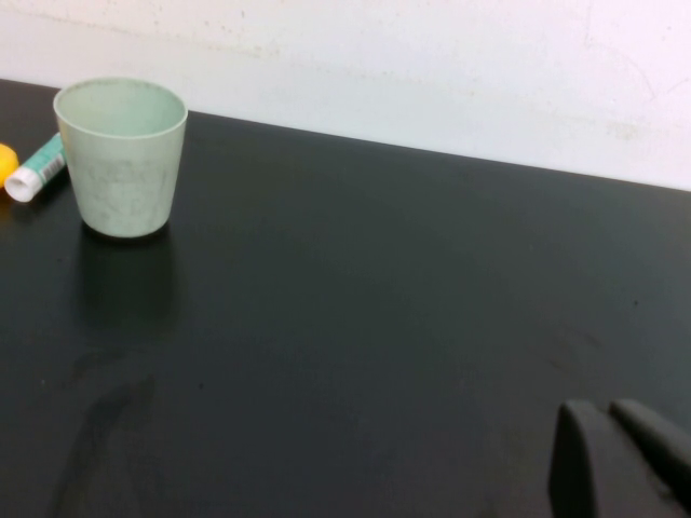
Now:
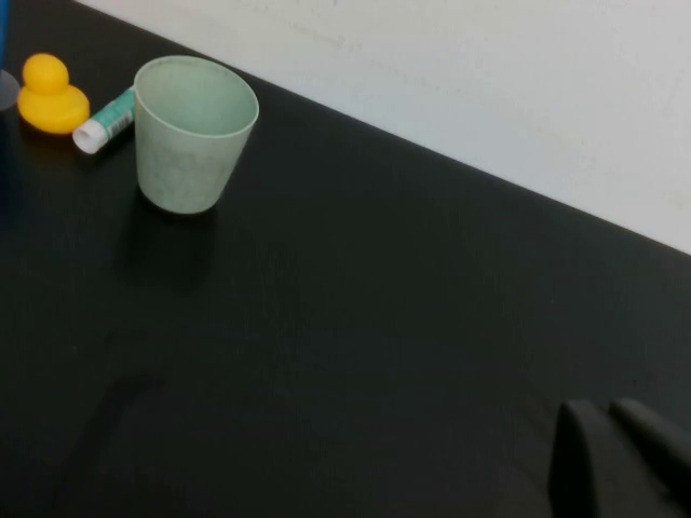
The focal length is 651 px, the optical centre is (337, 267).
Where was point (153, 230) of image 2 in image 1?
[106, 257]
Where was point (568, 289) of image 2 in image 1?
[545, 235]
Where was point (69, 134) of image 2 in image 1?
[2, 186]
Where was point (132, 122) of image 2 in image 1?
[64, 164]
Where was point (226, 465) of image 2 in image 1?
[232, 464]
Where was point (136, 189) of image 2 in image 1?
[81, 224]
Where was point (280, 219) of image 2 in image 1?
[237, 225]
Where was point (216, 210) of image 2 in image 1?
[169, 228]
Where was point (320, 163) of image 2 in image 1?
[267, 170]
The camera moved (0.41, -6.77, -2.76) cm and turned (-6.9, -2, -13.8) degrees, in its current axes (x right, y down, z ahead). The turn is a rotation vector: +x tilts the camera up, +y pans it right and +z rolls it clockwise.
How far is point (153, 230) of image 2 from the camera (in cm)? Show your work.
Same point in image 1: (106, 257)
Lens distortion: small
Corrected for the turn = (106, 257) rotated by (6.9, 2, 13.8) degrees = (146, 127)
Parallax in y = 127 − 230 = -103 px
Pixels from centre = 127 − 267 = -140 px
Depth = (focal length × move down − pixels from centre × move ahead) / parallax = (651 × (-6.77) − (-140) × (-2.76)) / (-103) = (-4407.27 − 386.4) / (-103) = -4793.67 / (-103) = 46.5 cm
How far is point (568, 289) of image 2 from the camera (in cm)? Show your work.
Same point in image 1: (545, 235)
Lens distortion: small
Corrected for the turn = (545, 235) rotated by (6.9, 2, 13.8) degrees = (583, 210)
Parallax in y = 210 − 289 = -79 px
Pixels from centre = 210 − 267 = -57 px
Depth = (focal length × move down − pixels from centre × move ahead) / parallax = (651 × (-6.77) − (-57) × (-2.76)) / (-79) = (-4407.27 − 157.32) / (-79) = -4564.59 / (-79) = 57.8 cm
